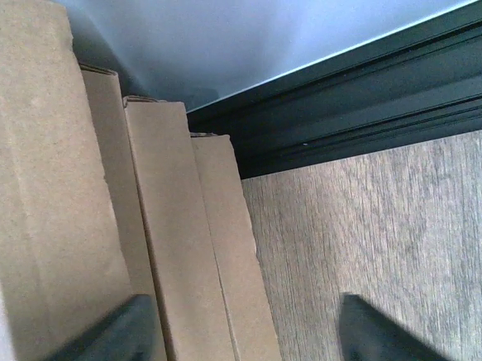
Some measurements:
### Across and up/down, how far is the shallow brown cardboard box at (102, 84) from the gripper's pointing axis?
left 56 mm, up 59 mm

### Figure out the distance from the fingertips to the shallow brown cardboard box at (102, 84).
100 mm

